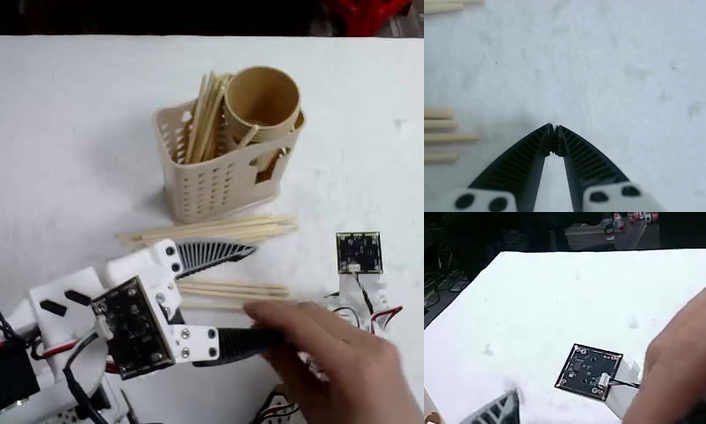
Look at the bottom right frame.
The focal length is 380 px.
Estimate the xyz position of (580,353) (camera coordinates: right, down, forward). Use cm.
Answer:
(1.1, 2.6, 27.3)

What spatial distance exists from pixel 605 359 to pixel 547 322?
28.4 cm

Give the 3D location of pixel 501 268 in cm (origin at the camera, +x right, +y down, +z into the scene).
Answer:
(-11.6, -9.1, 68.1)

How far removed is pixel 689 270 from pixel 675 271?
0.064 ft

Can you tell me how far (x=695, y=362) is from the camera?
4.41 inches

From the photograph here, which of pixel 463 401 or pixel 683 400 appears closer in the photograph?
pixel 683 400

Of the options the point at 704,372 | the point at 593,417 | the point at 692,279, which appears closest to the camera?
the point at 704,372

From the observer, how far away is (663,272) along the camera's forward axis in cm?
58.4

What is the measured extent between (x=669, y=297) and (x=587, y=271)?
0.472 ft

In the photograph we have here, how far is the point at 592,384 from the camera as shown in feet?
0.862

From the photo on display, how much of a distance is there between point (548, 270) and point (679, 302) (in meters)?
0.224

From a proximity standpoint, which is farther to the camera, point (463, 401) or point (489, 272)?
point (489, 272)

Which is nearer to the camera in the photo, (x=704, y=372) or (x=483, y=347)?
(x=704, y=372)

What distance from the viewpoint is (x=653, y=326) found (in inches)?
19.86

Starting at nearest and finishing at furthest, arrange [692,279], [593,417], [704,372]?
[704,372] → [593,417] → [692,279]

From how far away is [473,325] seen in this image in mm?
571

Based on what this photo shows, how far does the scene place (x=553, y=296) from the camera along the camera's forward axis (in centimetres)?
58.7

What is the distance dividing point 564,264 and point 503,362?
227mm

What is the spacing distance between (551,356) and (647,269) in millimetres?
218

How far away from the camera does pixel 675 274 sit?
575 millimetres

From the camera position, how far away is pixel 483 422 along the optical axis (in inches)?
4.26

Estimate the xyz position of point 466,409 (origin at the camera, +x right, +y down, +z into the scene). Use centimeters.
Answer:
(-11.9, 11.1, 44.9)

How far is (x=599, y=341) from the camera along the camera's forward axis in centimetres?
49.9
